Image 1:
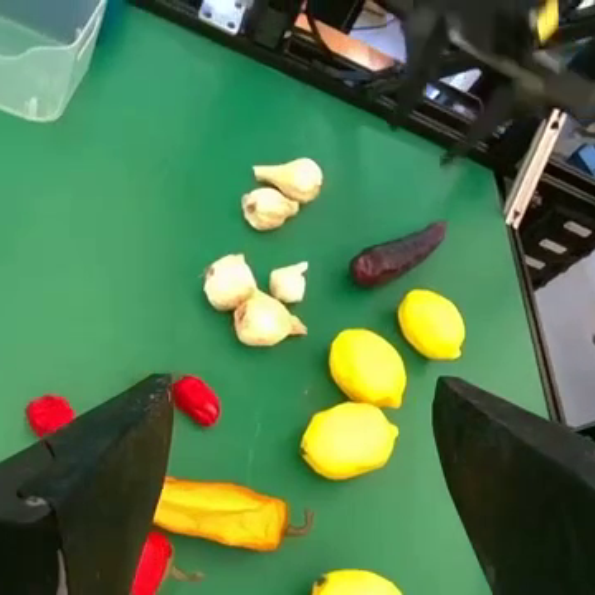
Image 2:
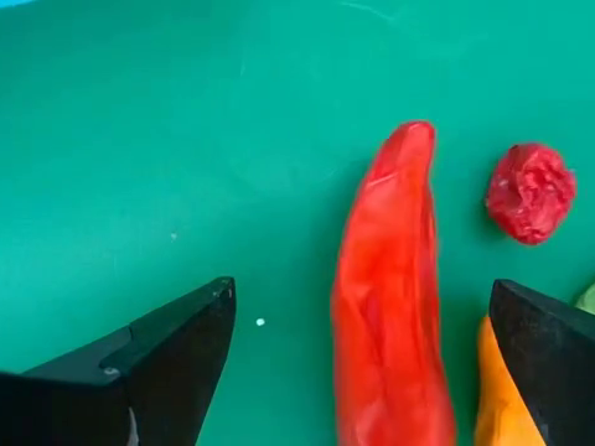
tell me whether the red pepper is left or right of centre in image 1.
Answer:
left
